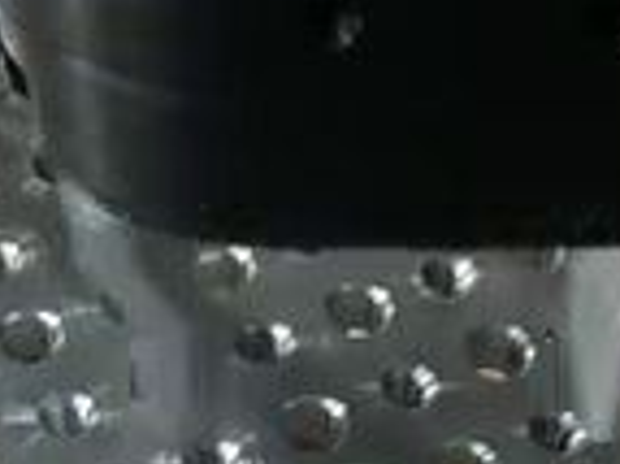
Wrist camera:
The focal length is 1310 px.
Please report the distance between the lens and the surface at (10, 435). (Unit: metres) No need to be exact. -> 0.17 meters
Give me the depth of the surface at (153, 388). (Unit: metres) No need to be exact. -> 0.17 meters
Give me the range from the camera to the surface at (214, 258). (Unit: metres) No need to be exact. -> 0.19 meters
Tell me the distance from the camera to the surface at (435, 362). (Unit: metres) No need to be exact. -> 0.18 meters
Using depth, how far is the surface at (10, 435) from the surface at (435, 362)? (Unit: metres) No need to be exact. -> 0.06 meters
How far back from the lens is the surface at (10, 88)? (Unit: metres) No need to be exact. -> 0.21 meters
What's the 3D distance the surface at (318, 401) to the surface at (153, 388)? (Unit: metres) No need to be exact. -> 0.02 meters
Checking: how far is the surface at (214, 258) from the surface at (526, 288)? (Unit: metres) No need to be exact. -> 0.04 meters
